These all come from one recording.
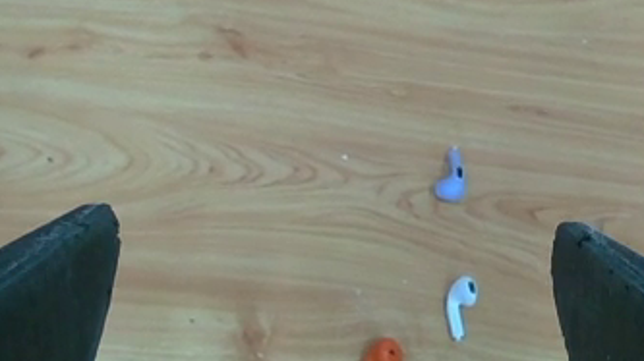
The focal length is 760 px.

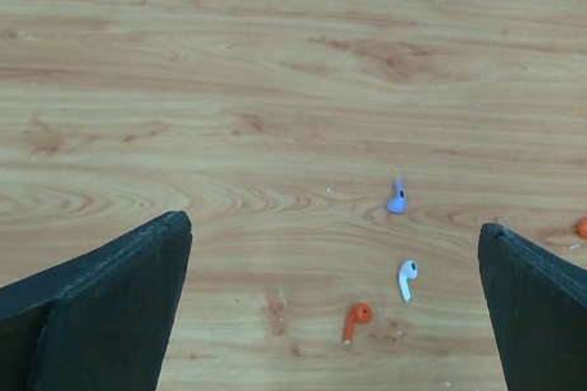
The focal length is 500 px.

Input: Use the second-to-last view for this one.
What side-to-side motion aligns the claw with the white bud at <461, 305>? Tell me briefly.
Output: Looks like 6.6 centimeters to the right.
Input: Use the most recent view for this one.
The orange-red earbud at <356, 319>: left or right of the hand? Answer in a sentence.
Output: For the orange-red earbud at <356, 319>, it's right.
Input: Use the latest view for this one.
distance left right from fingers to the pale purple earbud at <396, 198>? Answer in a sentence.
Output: My estimate is 5.2 centimeters to the right.
